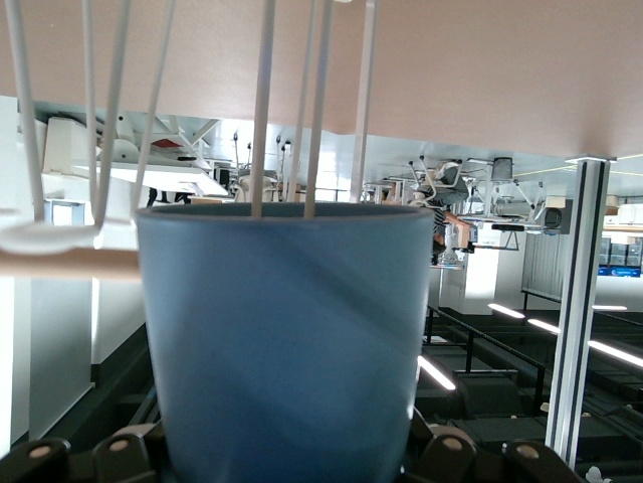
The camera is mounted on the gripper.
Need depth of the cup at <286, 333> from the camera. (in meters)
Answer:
Looks like 0.082 meters.
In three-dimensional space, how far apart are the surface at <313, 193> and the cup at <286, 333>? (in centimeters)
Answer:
Best guess: 5.9 centimeters.
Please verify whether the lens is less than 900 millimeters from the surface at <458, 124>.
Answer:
yes
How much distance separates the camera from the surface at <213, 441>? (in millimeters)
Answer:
About 89 millimeters from the camera.
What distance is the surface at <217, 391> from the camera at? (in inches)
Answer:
I'd say 3.4 inches.
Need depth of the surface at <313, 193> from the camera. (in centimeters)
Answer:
I'd say 12.8 centimeters.
